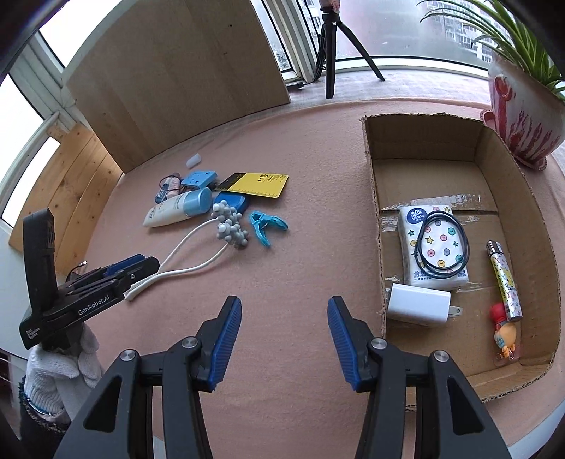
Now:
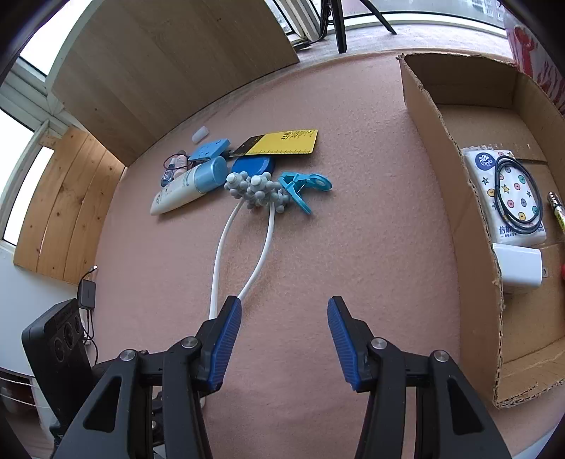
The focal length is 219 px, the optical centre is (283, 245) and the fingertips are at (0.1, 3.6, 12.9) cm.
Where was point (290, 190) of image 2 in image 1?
[255, 227]
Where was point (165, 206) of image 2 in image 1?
[156, 222]
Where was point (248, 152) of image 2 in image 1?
[229, 188]
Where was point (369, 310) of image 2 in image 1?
[303, 326]
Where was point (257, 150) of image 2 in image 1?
[237, 188]
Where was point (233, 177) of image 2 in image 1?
[214, 208]
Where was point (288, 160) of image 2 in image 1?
[260, 200]
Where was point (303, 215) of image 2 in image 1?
[263, 247]
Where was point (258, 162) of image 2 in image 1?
[236, 198]
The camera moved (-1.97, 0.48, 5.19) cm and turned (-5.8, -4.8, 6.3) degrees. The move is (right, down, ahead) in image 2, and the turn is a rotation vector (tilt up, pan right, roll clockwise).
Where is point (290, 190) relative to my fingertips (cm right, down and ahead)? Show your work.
In image 1: (255, 227)
Lens distortion: small
Corrected for the turn = (255, 227) rotated by (5.8, 4.8, -6.3) degrees = (270, 207)
Parallax in x = 270 - 290 = -20 px
Pixels from centre = 270 - 283 = -13 px
Depth = (focal length * move right - pixels from centre * move ahead) / parallax = (219 * (-1.97) - (-13) * 5.19) / (-20) = (-431.43 - (-67.47)) / (-20) = -363.96 / (-20) = 18.2 cm
Right of the camera = (x - centre x) * depth / focal length = (290 - 283) * 18.2 / 219 = 0.6 cm
Down from the camera = (y - centre y) * depth / focal length = (190 - 245) * 18.2 / 219 = -4.6 cm
From the fingertips = (right, down, depth) - fingertips = (0.6, -4.6, 18.2) - (0.1, 3.6, 12.9) = (0.5, -8.2, 5.3) cm
Is that point where the fingertips would close? no
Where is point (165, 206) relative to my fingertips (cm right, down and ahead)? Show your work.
In image 1: (156, 222)
Lens distortion: too large to triangulate
Estimated depth: about 25.7 cm
Right of the camera: about -15.7 cm
Down from the camera: about -5.1 cm
From the fingertips = (right, down, depth) - fingertips = (-15.7, -5.1, 25.7) - (0.1, 3.6, 12.9) = (-15.8, -8.7, 12.8) cm
Is that point where the fingertips would close? no
